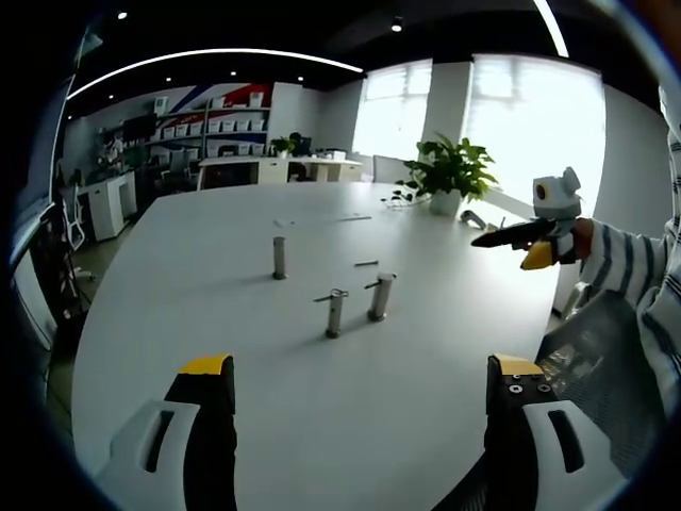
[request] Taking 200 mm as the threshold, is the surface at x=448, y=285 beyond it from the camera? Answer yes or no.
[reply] yes
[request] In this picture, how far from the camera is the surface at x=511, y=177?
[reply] 1948 mm
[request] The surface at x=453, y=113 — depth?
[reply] 2200 mm
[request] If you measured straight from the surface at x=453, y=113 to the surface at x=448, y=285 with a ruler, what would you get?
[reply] 2827 mm
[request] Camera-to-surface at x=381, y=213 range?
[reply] 770 mm
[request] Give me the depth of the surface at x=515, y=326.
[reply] 306 mm
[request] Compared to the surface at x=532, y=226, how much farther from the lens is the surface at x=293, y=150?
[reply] 3095 mm
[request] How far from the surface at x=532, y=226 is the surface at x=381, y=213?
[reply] 556 mm
